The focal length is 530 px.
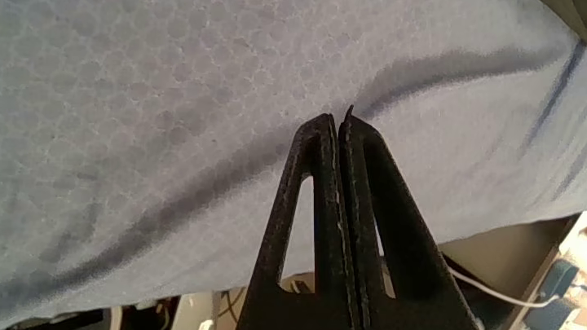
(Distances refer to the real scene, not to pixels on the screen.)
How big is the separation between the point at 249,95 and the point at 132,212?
0.206 feet

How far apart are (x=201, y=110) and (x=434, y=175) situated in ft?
0.731

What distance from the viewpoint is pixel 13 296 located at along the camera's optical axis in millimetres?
190

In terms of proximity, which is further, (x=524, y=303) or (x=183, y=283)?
(x=524, y=303)

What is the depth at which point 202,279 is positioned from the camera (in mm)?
270

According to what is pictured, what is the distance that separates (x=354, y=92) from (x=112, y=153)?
4.72 inches

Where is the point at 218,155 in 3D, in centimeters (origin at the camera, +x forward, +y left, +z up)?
(21.4, 3.0, 0.4)

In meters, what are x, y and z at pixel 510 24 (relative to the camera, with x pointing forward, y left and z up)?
(0.322, -0.132, 0.086)

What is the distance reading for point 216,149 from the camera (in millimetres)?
211

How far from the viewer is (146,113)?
17.8 centimetres

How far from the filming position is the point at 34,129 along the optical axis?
0.155 m

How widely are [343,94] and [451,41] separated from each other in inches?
3.20

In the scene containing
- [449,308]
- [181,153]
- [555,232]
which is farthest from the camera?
[555,232]

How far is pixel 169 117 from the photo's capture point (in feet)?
0.608

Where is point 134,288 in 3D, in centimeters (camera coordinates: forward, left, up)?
(23.7, 7.0, -5.5)

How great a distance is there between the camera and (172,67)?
0.174 m

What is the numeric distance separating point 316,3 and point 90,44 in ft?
0.293

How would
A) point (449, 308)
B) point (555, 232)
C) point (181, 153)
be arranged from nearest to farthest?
point (449, 308) → point (181, 153) → point (555, 232)

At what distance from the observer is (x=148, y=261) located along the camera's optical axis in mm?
227

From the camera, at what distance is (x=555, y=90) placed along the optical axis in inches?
17.04

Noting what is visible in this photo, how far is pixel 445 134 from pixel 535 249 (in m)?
1.116

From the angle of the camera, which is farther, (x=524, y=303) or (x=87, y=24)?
(x=524, y=303)

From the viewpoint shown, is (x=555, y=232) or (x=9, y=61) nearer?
(x=9, y=61)
